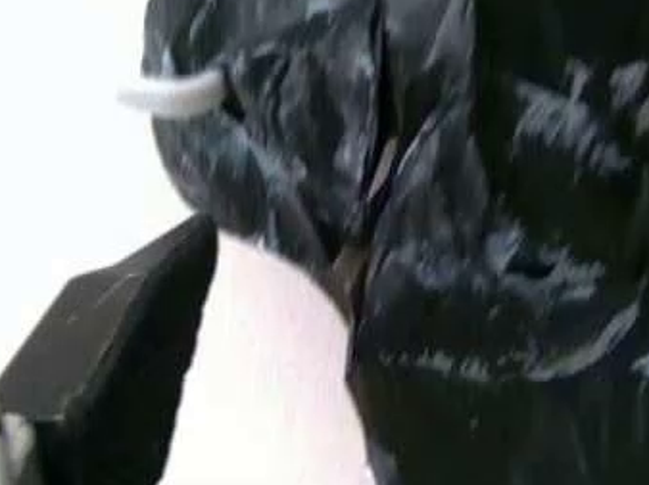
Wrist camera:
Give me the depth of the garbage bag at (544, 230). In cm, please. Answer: The depth is 12.7 centimetres.
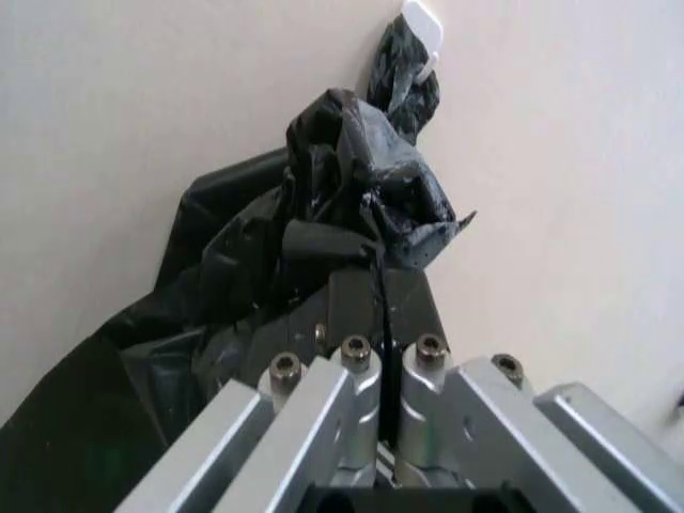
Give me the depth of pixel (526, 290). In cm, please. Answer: The depth is 56.5 centimetres.
